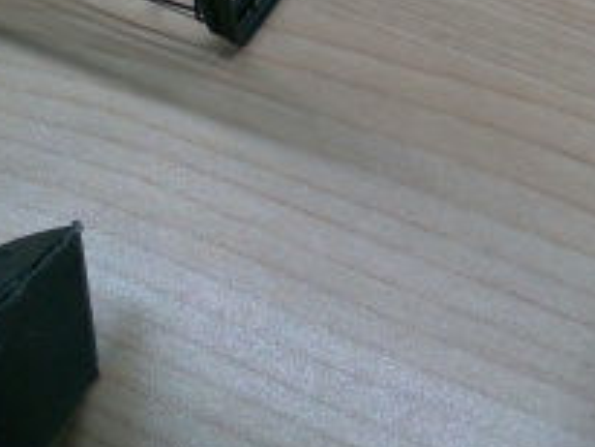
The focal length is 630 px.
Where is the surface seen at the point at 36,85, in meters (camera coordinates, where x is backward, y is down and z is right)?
(-0.124, -0.027, -0.050)

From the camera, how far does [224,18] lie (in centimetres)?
11.6

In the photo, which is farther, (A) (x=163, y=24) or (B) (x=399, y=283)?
(A) (x=163, y=24)

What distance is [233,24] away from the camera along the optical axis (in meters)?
0.117

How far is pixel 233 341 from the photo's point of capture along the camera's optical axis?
0.100 metres

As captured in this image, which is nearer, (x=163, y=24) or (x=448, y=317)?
(x=448, y=317)

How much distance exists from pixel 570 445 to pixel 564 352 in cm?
1.4

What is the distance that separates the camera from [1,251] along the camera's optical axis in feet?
0.258

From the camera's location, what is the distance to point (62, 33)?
0.129 metres

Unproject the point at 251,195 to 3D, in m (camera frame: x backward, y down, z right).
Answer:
(-0.111, -0.005, -0.008)

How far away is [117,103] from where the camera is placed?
0.121 metres

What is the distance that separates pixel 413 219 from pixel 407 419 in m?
0.033

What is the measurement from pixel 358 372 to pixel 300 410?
10mm

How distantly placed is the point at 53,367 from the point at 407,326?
51mm

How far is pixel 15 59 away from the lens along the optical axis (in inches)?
4.99

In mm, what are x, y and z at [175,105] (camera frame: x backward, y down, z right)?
(-120, -22, -23)

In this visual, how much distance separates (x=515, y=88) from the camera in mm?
117

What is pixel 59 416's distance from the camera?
0.079 m

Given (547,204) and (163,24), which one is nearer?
(547,204)

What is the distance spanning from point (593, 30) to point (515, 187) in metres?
0.041

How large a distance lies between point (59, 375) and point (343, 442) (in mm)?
41
